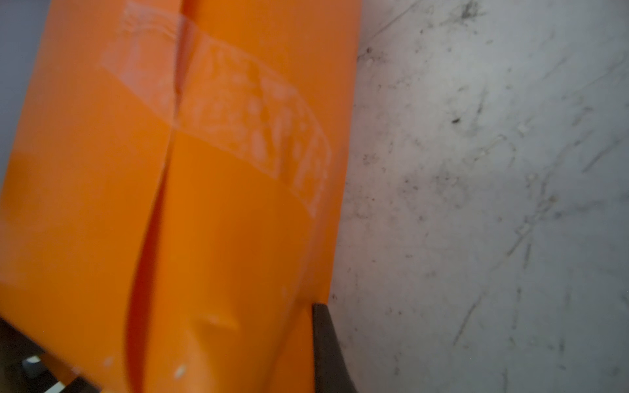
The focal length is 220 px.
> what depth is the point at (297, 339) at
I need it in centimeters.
7.2
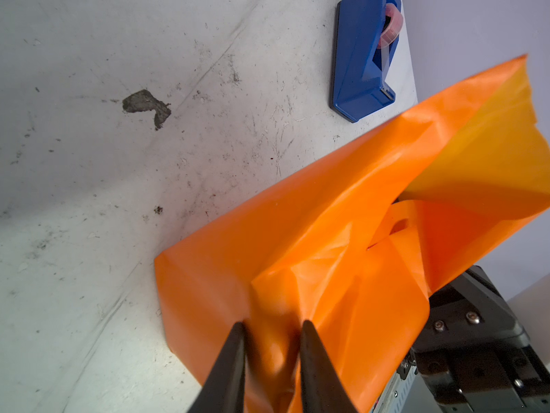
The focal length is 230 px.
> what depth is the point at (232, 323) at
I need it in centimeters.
9.4
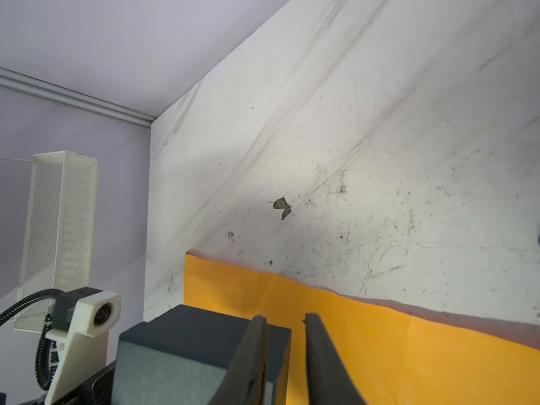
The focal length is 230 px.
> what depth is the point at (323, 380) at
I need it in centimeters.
6.2
